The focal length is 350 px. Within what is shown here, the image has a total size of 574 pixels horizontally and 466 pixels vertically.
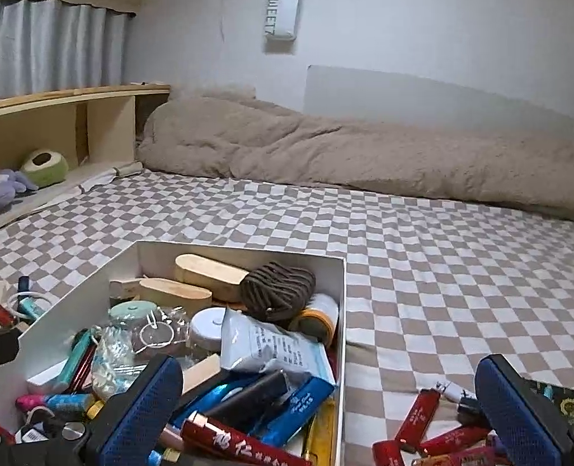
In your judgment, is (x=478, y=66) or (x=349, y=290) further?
(x=478, y=66)

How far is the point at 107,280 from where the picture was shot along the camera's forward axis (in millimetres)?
351

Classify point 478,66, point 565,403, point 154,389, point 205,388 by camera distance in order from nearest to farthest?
point 154,389 < point 205,388 < point 565,403 < point 478,66

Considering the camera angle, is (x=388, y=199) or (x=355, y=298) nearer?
(x=355, y=298)

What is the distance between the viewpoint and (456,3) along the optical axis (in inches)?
40.30

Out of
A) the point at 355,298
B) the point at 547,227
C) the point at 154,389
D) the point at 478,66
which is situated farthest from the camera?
the point at 478,66

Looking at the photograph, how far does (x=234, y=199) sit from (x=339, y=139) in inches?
16.46

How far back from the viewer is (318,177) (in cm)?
106.9

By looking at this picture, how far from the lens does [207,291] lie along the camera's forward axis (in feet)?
1.135

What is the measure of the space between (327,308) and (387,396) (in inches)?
4.46

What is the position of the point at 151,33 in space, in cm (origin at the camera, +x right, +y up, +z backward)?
(-65.3, 92.9, -132.9)

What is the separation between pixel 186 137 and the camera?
1120 mm

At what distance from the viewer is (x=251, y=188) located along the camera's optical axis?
1.029 metres

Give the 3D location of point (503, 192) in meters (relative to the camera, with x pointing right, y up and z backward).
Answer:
(0.655, 0.136, -0.903)

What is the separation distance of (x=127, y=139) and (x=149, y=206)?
0.480 metres

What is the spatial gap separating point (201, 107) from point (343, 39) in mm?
597

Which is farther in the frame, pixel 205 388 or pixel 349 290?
pixel 349 290

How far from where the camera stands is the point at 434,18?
1.072 meters

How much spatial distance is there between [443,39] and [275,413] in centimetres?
138.7

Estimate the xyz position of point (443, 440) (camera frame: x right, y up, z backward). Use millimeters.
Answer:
(138, -188, -248)

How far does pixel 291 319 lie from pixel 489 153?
0.942 metres

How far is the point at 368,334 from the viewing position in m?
0.420

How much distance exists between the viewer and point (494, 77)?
1.093m
